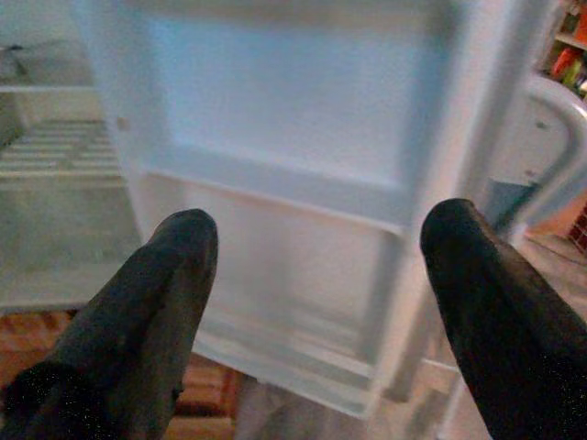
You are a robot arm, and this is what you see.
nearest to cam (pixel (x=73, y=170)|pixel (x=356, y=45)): Pixel (x=356, y=45).
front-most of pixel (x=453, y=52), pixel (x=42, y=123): Pixel (x=453, y=52).
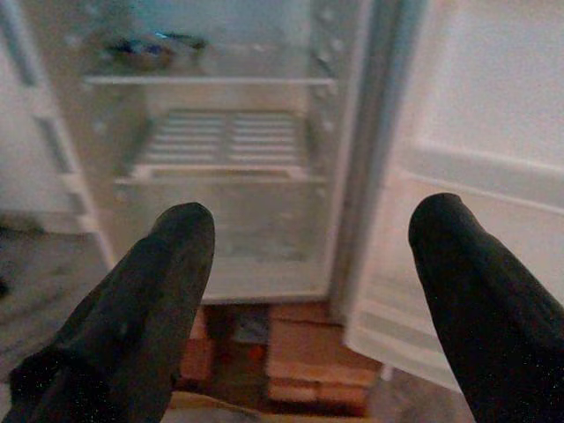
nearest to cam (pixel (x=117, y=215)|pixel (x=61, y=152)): Pixel (x=61, y=152).
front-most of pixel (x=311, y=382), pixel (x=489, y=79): Pixel (x=489, y=79).
